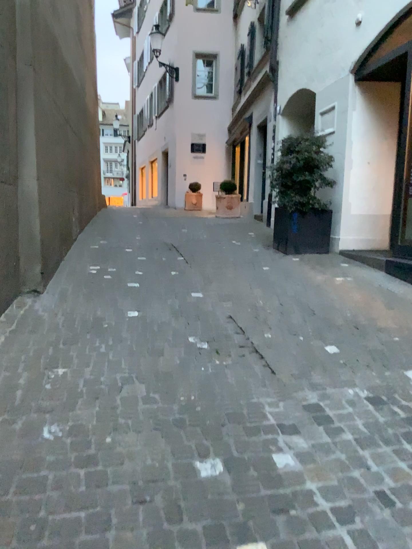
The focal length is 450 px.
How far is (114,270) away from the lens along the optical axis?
4867 millimetres

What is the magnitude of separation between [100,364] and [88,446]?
78 centimetres

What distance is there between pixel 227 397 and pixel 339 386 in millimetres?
662

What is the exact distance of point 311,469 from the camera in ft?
6.17

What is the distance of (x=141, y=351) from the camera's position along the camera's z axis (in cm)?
289

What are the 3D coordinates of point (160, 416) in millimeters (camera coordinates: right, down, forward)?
(-211, 706, 2172)

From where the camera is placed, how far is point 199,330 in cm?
336

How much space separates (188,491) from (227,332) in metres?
1.71

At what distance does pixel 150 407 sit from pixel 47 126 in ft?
10.1

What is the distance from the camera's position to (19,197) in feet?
11.8

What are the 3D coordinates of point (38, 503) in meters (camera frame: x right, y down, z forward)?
(-0.58, 0.82, 1.58)

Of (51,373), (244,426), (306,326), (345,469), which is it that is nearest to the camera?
(345,469)

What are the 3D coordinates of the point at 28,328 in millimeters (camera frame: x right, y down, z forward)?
(-1220, 411, 3127)

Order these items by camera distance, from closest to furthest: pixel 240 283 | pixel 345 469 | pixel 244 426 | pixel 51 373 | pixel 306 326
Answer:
pixel 345 469 → pixel 244 426 → pixel 51 373 → pixel 306 326 → pixel 240 283

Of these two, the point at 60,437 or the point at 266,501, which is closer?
the point at 266,501

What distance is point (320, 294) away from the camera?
4289 millimetres

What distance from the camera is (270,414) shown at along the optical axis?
2.28 m

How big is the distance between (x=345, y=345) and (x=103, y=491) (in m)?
2.01

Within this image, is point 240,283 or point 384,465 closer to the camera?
point 384,465

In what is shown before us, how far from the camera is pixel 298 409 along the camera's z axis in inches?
91.7

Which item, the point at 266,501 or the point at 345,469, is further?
the point at 345,469

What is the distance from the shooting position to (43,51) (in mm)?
4039

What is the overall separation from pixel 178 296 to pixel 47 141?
6.23 feet
